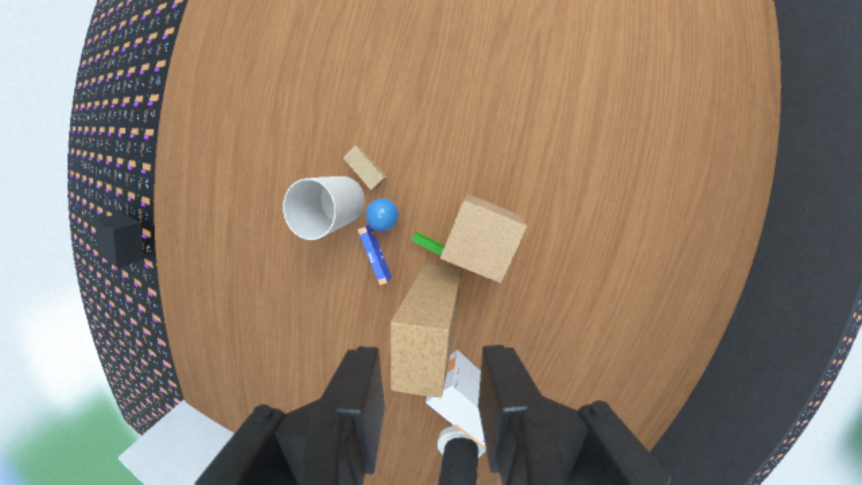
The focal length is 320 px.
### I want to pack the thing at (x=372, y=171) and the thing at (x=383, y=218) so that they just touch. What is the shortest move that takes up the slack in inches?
approx. 0.6 inches

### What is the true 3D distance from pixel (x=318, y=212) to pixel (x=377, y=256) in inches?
approx. 4.2 inches

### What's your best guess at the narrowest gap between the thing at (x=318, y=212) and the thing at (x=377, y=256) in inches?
approx. 0.6 inches

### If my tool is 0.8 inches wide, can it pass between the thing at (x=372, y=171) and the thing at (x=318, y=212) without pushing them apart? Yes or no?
no

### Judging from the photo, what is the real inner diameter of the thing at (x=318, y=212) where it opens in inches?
approx. 2.7 inches

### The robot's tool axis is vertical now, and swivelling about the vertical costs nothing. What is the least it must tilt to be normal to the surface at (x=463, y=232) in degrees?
approx. 0°

